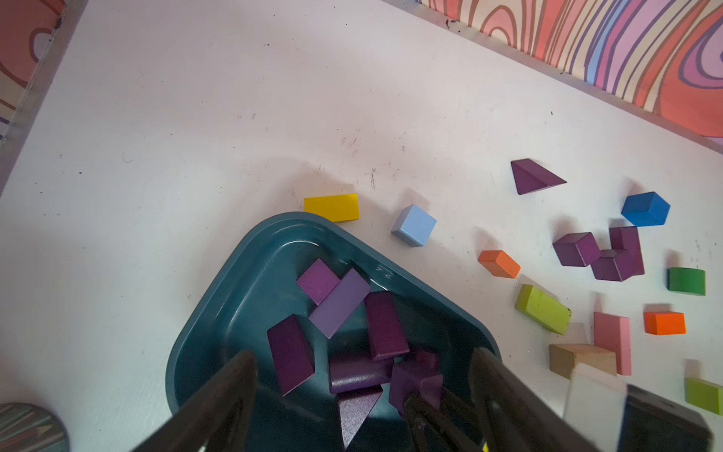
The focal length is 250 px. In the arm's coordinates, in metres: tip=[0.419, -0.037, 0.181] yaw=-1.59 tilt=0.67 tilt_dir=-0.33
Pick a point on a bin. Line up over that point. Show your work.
Bin: at (235, 265)
Going straight down, the gripper lands at: (326, 305)
Error right in the image: about -0.072 m
Error up in the image: about 0.035 m
Image right, in the arm's axes = (cos(yaw), sin(yaw)) = (cos(-1.59), sin(-1.59)) = (-0.019, -1.000)
Image up, in the arm's axes = (-sin(yaw), cos(yaw)) = (1.000, -0.019)
Move = error right * image right + error up * image up = -0.072 * (-0.019, -1.000) + 0.035 * (1.000, -0.019) = (0.036, 0.071) m
Goal = tip + move = (0.419, -0.037) + (0.036, 0.071) = (0.455, 0.034) m
Length of the move = sqrt(0.036^2 + 0.071^2) = 0.080 m
Lined up already (within 0.02 m)? 0.080 >= 0.02, so no
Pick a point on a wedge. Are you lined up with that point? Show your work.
Wedge: at (536, 177)
Going straight down, the gripper lands at: (326, 305)
Error right in the image: about 0.237 m
Error up in the image: about 0.128 m
Image right, in the arm's axes = (cos(yaw), sin(yaw)) = (cos(-1.59), sin(-1.59)) = (-0.019, -1.000)
Image up, in the arm's axes = (-sin(yaw), cos(yaw)) = (1.000, -0.019)
Move = error right * image right + error up * image up = 0.237 * (-0.019, -1.000) + 0.128 * (1.000, -0.019) = (0.123, -0.239) m
Goal = tip + move = (0.419, -0.037) + (0.123, -0.239) = (0.542, -0.276) m
Length of the move = sqrt(0.123^2 + (-0.239)^2) = 0.269 m
Lined up (within 0.02 m)? 0.269 >= 0.02, so no
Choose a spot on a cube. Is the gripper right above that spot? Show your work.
Cube: at (575, 249)
Going straight down, the gripper lands at: (326, 305)
Error right in the image: about 0.288 m
Error up in the image: about 0.052 m
Image right, in the arm's axes = (cos(yaw), sin(yaw)) = (cos(-1.59), sin(-1.59)) = (-0.019, -1.000)
Image up, in the arm's axes = (-sin(yaw), cos(yaw)) = (1.000, -0.019)
Move = error right * image right + error up * image up = 0.288 * (-0.019, -1.000) + 0.052 * (1.000, -0.019) = (0.047, -0.289) m
Goal = tip + move = (0.419, -0.037) + (0.047, -0.289) = (0.466, -0.326) m
Length of the move = sqrt(0.047^2 + (-0.289)^2) = 0.293 m
Lined up (within 0.02 m)? 0.293 >= 0.02, so no
